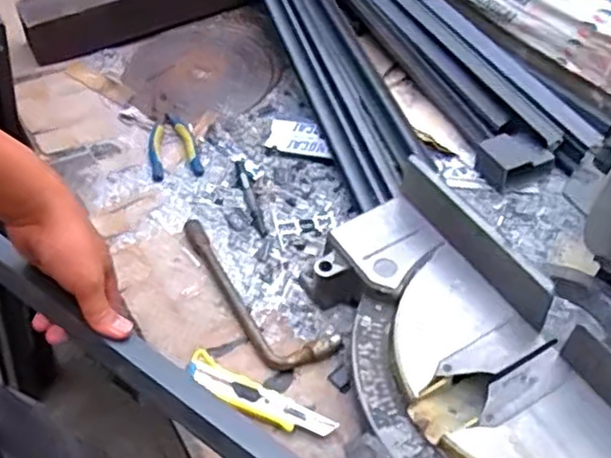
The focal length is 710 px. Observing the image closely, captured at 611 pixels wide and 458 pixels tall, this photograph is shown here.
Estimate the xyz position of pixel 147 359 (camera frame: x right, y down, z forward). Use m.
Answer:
(-0.136, 0.113, 0.602)

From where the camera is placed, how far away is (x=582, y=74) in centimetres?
100.5

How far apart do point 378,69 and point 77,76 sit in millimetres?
478

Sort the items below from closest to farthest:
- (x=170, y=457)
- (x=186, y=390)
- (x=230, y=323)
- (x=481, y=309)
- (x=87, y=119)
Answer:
1. (x=186, y=390)
2. (x=481, y=309)
3. (x=230, y=323)
4. (x=87, y=119)
5. (x=170, y=457)

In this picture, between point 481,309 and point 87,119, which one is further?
point 87,119

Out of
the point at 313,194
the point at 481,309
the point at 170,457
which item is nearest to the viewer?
the point at 481,309

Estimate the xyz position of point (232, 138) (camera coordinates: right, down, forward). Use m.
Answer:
(-0.109, -0.135, 1.040)

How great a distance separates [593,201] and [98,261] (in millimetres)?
614

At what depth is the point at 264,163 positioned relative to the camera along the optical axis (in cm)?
99.7

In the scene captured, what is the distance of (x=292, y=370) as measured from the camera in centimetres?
78.8

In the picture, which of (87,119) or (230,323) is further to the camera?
(87,119)

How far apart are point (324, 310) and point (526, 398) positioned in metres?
0.24

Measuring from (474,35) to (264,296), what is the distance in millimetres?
511

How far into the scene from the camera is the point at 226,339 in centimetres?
82.0

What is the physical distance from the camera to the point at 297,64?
111.5 centimetres

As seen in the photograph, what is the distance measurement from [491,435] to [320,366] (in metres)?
0.20

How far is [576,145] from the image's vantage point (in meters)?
0.94

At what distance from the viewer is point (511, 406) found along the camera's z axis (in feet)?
2.25

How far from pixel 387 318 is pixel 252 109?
0.45 meters

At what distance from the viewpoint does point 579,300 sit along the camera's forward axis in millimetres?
750

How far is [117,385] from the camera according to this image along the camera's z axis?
4.971 feet

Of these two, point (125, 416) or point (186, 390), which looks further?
point (125, 416)

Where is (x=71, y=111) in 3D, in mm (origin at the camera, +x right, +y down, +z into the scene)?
(-363, -182, 1070)
